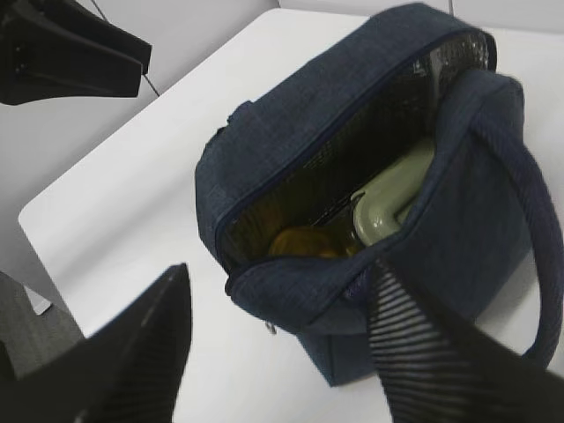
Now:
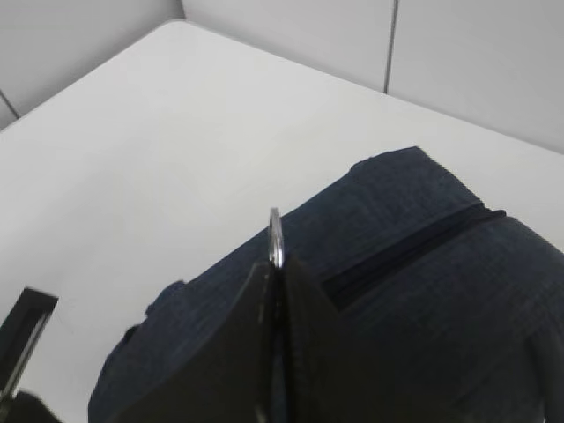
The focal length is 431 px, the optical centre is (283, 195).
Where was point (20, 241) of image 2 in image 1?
[171, 162]
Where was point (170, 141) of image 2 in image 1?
hidden
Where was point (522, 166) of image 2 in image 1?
out of view
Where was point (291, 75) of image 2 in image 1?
hidden
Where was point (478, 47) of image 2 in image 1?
out of view
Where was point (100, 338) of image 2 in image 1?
hidden
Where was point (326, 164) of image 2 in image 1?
hidden
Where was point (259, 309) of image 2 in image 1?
on the gripper
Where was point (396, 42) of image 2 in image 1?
out of view
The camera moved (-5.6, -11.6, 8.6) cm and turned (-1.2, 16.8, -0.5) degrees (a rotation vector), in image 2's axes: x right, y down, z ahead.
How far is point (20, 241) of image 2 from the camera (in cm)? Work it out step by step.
Same point in image 1: (171, 162)
Lens distortion: small
With the camera's turn undone = (171, 162) rotated by (1.2, -16.8, 0.5) degrees = (20, 146)
Disparity in y = 146 - 241 = -95 px
Pixels from centre = 146 - 195 = -49 px
Depth = (focal length * move down - pixels from centre * move ahead) / disparity = (431 * (-11.6) - (-49) * 8.6) / (-95) = (-4999.6 - (-421.4)) / (-95) = -4578.2 / (-95) = 48.2 cm
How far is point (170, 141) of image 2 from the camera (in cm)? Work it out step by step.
Same point in image 1: hidden, so can't triangulate
Estimated depth ~ 56.0 cm
